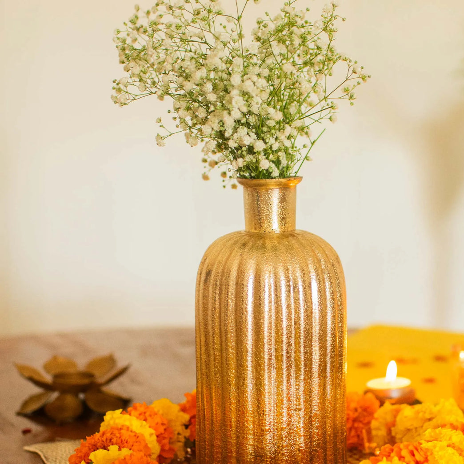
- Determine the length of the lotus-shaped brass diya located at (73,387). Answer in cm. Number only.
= 10.1
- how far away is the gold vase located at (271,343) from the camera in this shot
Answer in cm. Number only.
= 77.6
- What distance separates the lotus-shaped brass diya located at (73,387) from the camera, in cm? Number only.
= 98.3
